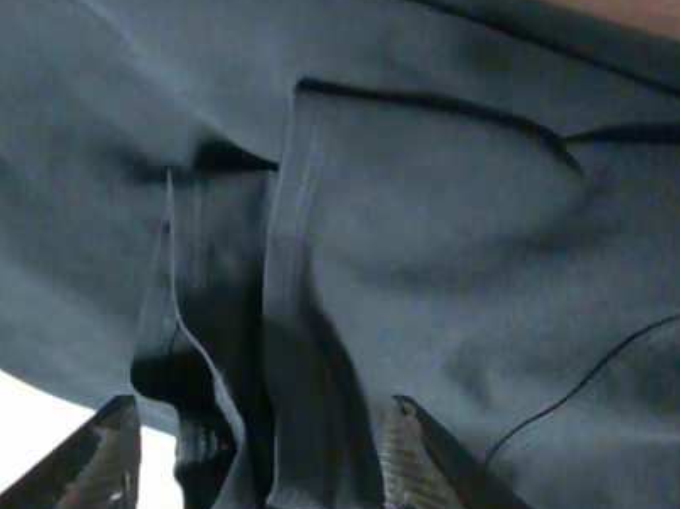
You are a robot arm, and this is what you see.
(1) So is the black fabric at <459, 190> left of the fingers, or right of them?
Solution: right
(2) Please estimate how far the black fabric at <459, 190> lies ahead of the gripper tips along its pointing axis. Use centimetres.
Solution: approx. 8.3 cm
(3) I want to point straight at the black fabric at <459, 190>. In my camera view, up or down?
Solution: up
